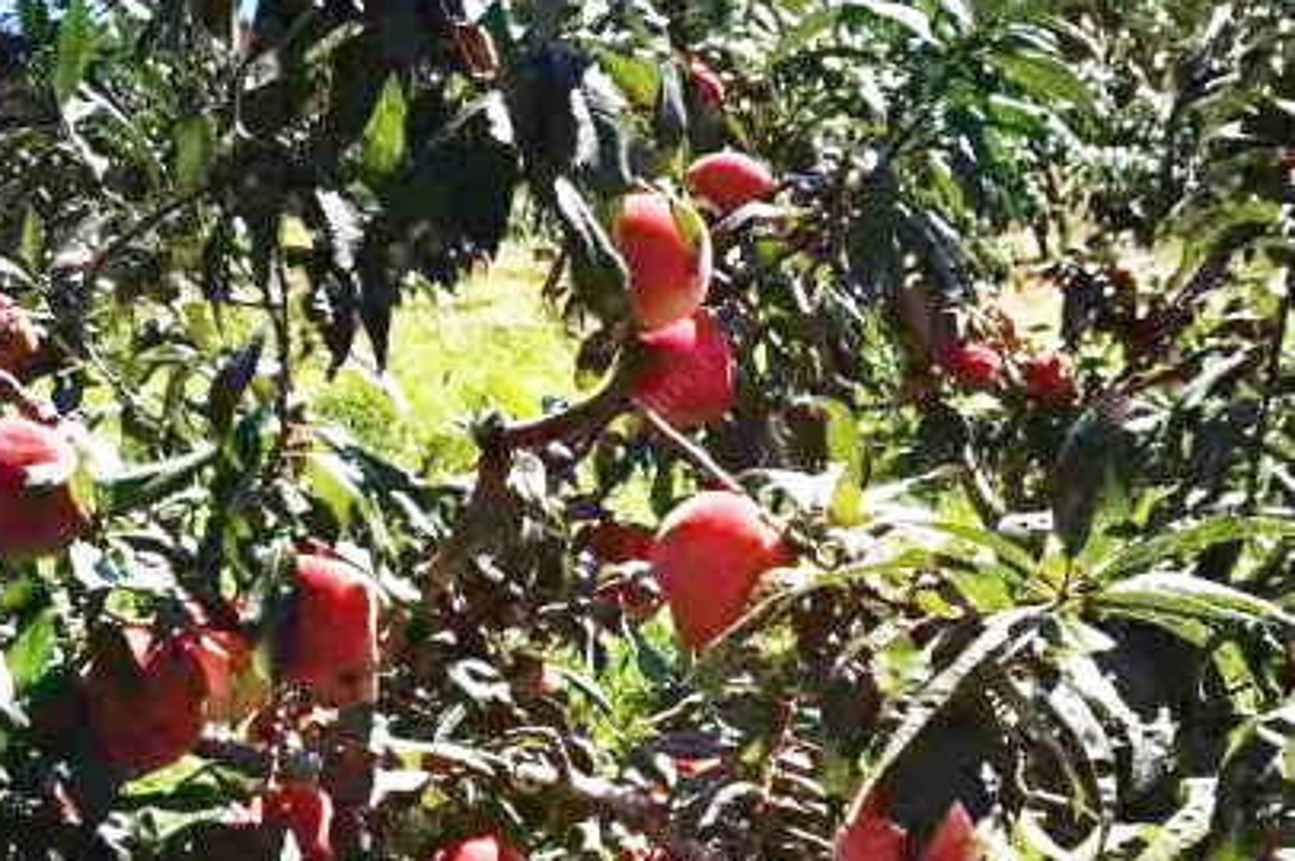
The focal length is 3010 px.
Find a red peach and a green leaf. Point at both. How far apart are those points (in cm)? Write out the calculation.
Red peach: pixel (712, 562), depth ~ 158.7 cm
Green leaf: pixel (955, 680), depth ~ 126.9 cm
Offset in the image plane ~ 9.2 cm
Depth offset = 158.7 - 126.9 = 31.8 cm
Distance = sqrt(offset in the image plane**2 + depth offset**2) = sqrt(9.2**2 + 31.8**2) = 33.1 cm
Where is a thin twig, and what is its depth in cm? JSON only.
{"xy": [687, 849], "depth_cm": 168.0}
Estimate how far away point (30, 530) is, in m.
1.553
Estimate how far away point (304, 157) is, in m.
1.551
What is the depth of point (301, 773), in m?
1.764
